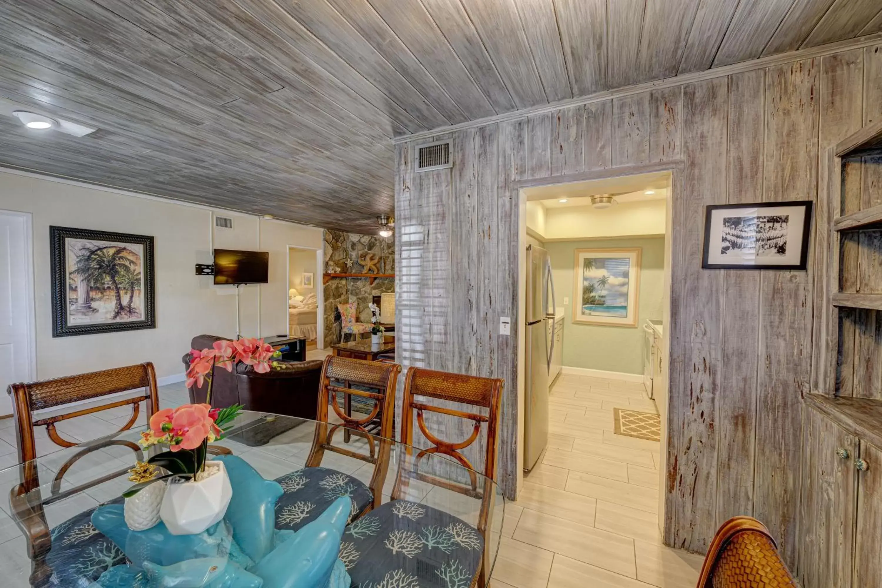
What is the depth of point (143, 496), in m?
0.86
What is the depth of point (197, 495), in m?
0.84
